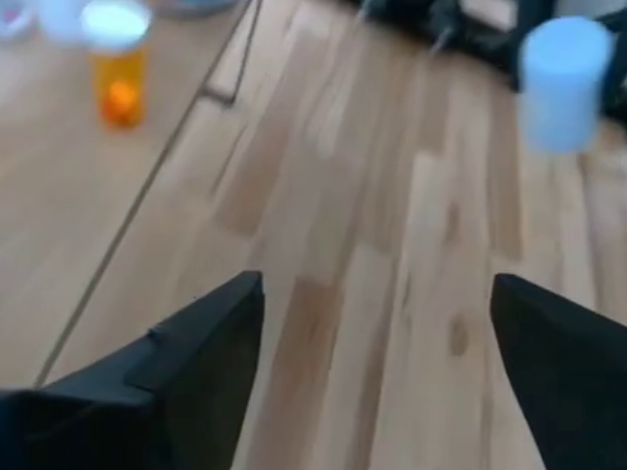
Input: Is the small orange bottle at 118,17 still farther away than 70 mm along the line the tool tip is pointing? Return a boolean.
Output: True
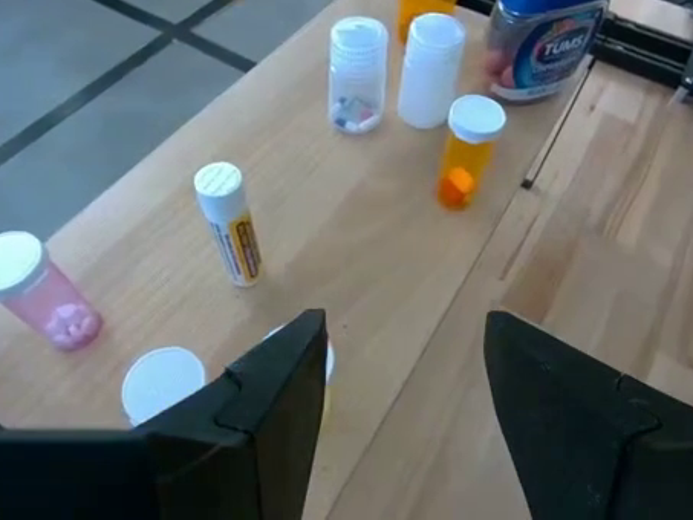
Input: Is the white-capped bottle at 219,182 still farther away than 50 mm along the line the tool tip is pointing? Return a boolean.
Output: True
